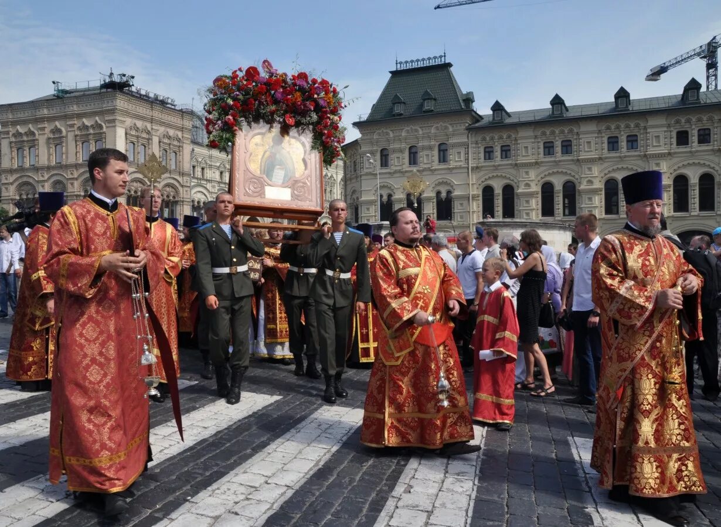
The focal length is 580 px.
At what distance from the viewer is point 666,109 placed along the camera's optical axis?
44625 mm

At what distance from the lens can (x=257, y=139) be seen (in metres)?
6.40

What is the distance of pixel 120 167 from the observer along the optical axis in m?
3.86

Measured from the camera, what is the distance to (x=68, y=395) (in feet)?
11.7

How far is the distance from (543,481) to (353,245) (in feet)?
12.3

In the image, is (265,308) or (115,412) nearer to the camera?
(115,412)

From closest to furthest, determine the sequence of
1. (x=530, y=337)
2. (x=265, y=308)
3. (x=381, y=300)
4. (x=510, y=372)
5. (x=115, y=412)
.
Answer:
(x=115, y=412), (x=381, y=300), (x=510, y=372), (x=530, y=337), (x=265, y=308)

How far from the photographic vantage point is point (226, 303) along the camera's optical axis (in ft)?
21.4

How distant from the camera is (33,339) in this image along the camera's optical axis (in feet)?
22.0

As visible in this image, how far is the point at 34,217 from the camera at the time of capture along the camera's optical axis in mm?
6750

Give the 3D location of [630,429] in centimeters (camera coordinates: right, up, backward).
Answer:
(177, -109, -382)

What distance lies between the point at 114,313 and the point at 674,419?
12.1ft

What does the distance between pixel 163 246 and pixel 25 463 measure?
118 inches

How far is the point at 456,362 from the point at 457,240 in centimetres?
441

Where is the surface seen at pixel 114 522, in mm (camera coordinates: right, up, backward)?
(-1478, -1559, -3504)

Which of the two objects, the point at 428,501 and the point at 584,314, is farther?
the point at 584,314

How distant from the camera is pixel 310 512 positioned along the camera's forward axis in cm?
370

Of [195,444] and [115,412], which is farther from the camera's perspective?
[195,444]

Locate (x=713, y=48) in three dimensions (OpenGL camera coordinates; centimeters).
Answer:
(4018, 2451, -6631)

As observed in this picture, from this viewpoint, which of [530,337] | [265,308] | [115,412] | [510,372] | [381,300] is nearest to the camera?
[115,412]

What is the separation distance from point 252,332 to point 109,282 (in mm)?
5523

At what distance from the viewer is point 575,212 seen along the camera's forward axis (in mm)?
47719

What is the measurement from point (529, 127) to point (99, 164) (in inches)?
1905
